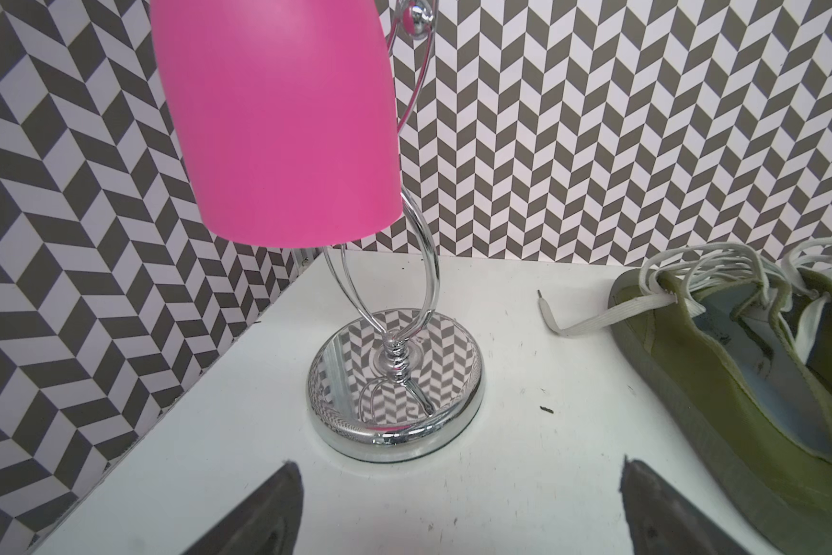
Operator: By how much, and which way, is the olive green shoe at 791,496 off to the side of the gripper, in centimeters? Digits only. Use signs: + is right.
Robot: +20.5
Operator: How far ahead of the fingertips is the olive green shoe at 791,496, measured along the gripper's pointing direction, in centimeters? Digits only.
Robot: 4.8
